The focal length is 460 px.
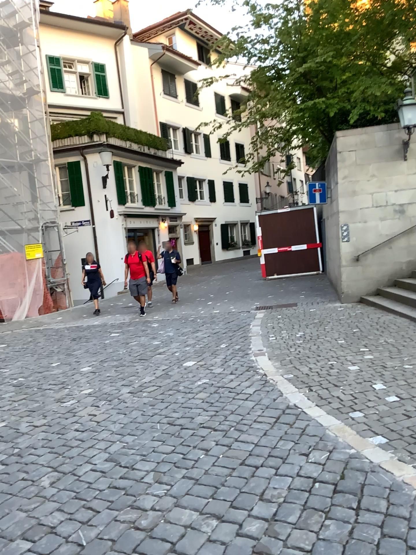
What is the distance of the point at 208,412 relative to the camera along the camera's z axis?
3.94m

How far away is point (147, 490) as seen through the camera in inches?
107

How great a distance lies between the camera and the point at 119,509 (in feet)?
8.36

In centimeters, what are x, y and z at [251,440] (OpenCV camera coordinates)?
(32, 121, 330)

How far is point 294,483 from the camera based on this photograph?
104 inches

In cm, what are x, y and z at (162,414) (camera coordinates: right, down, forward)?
(-38, 123, 396)

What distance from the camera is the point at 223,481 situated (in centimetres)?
275

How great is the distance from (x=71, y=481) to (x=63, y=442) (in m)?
0.67

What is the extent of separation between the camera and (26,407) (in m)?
4.40

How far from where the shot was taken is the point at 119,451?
3.29 meters

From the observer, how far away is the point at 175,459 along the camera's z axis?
10.1ft

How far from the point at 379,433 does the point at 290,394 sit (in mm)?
1080

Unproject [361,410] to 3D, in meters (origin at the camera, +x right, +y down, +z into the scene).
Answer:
(1.22, 1.09, 3.64)

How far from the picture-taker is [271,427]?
350 cm
